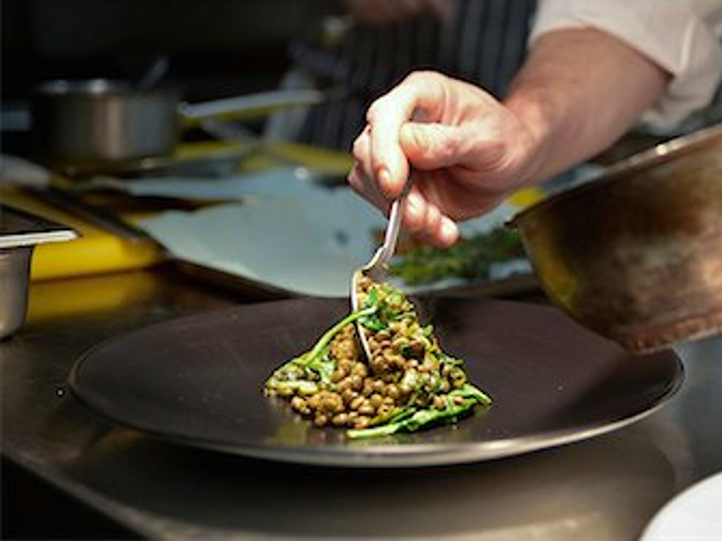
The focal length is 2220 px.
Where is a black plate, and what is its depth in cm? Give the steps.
Location: (261, 337)
Edge pixels: (72, 380), (679, 384)
Apparent size = √((679 - 72)² + (384 - 380)²) = 607 px
True size ≈ 31.4 cm
Depth = focal length · true size / apparent size = 2220 · 31.4 / 607 = 114.8 cm
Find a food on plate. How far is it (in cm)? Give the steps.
Location: (386, 380)
Edge pixels: (272, 373), (490, 399)
Apparent size = √((490 - 272)² + (399 - 373)²) = 220 px
True size ≈ 11.1 cm
Depth = focal length · true size / apparent size = 2220 · 11.1 / 220 = 112.0 cm
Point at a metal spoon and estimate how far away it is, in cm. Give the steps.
Location: (378, 264)
Edge pixels: (367, 363), (408, 179)
Apparent size = √((408 - 367)² + (363 - 179)²) = 189 px
True size ≈ 10.4 cm
Depth = focal length · true size / apparent size = 2220 · 10.4 / 189 = 122.2 cm
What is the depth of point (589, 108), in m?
1.485
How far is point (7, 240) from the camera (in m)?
1.249
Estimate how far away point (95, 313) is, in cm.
138.1
